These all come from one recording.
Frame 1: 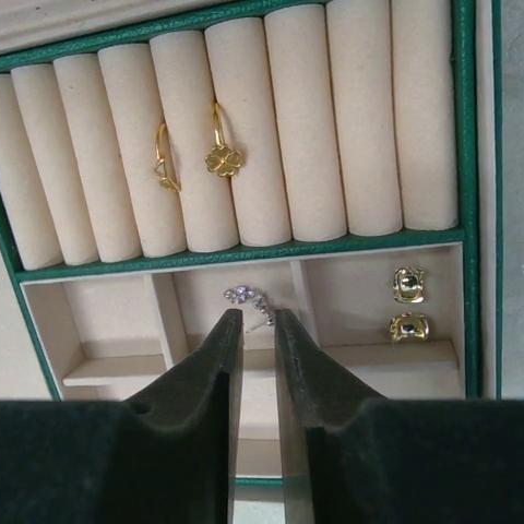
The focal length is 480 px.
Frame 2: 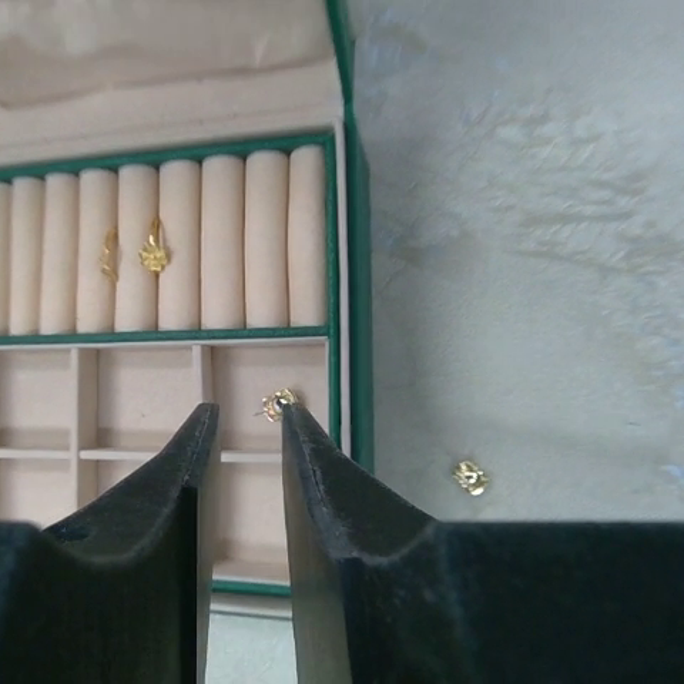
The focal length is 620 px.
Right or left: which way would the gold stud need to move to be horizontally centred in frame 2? right
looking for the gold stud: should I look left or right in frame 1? right
